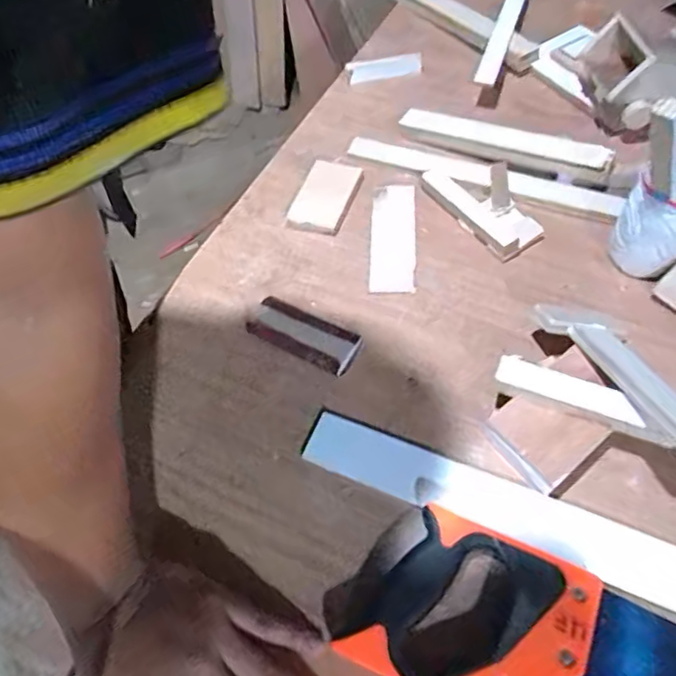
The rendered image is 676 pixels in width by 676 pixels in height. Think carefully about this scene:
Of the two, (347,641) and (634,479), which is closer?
(347,641)

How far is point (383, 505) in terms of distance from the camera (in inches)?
16.95

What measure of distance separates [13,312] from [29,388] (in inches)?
1.39

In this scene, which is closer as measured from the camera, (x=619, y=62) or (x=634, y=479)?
(x=634, y=479)

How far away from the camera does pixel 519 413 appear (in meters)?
0.441

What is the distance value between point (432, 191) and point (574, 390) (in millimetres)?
262

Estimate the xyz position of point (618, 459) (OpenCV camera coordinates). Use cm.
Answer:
(21.6, 9.3, 43.9)

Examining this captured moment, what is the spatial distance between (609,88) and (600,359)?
31.2 centimetres

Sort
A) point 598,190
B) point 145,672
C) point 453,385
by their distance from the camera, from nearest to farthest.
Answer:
1. point 145,672
2. point 453,385
3. point 598,190

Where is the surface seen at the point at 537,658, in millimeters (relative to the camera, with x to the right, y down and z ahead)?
(122, 195, 351)

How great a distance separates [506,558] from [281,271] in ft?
1.046

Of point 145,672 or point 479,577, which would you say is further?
point 479,577

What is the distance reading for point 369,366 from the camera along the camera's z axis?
0.488 m

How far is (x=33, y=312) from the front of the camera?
0.212 m

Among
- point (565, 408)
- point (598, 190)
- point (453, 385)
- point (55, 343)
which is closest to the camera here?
point (55, 343)

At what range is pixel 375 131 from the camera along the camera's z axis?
62.5cm

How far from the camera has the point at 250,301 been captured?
0.525 meters

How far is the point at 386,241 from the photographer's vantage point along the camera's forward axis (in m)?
0.557

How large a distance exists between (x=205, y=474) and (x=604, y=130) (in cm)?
53.0

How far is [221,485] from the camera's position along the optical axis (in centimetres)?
44.8

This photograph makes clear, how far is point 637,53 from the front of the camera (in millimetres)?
541

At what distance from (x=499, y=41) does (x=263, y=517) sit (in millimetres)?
585

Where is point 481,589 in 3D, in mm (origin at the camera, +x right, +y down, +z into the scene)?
(97, 170, 390)
